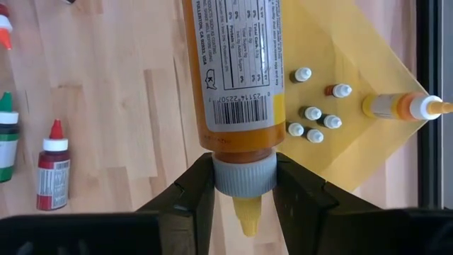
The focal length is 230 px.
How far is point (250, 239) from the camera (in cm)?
35.7
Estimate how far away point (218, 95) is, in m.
0.08
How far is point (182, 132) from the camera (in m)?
0.34
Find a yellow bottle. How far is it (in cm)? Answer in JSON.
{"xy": [233, 28], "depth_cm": 7.0}
